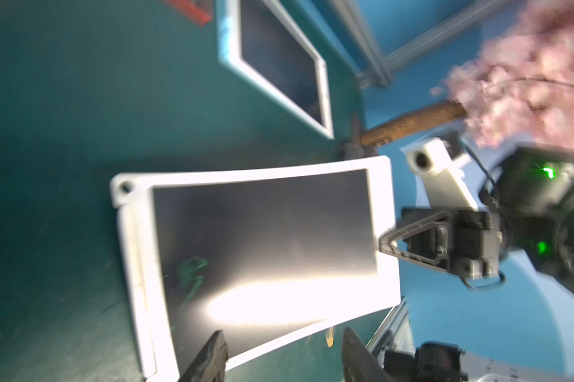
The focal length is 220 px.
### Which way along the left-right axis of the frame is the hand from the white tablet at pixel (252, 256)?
right

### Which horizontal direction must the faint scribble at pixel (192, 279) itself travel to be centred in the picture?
right

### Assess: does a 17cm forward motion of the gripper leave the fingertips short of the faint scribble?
nope

